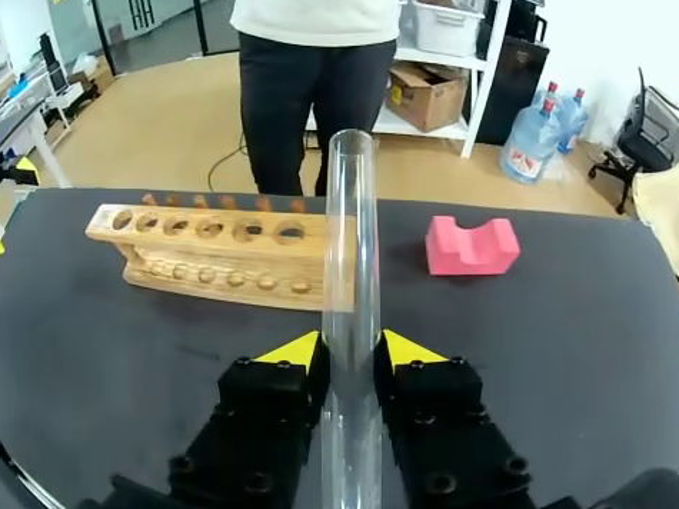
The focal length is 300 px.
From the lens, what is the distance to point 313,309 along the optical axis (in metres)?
0.25

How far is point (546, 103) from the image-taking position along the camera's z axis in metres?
1.09

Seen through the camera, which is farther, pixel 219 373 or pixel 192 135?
pixel 192 135

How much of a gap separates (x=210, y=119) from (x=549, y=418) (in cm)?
220.3

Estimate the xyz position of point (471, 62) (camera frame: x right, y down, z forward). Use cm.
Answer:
(57.9, -85.0, 105.2)

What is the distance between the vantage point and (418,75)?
1235 mm

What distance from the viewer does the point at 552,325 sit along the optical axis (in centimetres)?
23.6

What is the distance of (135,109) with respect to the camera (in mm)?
1990

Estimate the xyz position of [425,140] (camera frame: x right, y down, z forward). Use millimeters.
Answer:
(485, -644, 1585)

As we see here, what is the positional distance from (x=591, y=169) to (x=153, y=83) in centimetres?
386.9

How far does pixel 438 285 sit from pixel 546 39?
198.5cm

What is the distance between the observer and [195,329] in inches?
9.59

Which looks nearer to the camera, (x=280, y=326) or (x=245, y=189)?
(x=280, y=326)

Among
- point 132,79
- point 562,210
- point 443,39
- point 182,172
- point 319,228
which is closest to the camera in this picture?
point 319,228

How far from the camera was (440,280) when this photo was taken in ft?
0.89

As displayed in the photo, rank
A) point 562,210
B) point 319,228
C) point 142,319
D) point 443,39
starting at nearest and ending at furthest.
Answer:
point 319,228 → point 142,319 → point 443,39 → point 562,210

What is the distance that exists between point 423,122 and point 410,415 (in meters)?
1.49

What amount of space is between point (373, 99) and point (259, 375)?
27.78 inches

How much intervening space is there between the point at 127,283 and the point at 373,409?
29.1cm

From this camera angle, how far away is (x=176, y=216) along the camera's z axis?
208 millimetres

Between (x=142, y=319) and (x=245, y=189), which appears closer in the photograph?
(x=142, y=319)

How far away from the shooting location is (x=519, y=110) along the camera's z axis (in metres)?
1.35

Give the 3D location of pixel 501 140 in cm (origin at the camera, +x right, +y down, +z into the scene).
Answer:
(96.9, -67.1, 153.9)
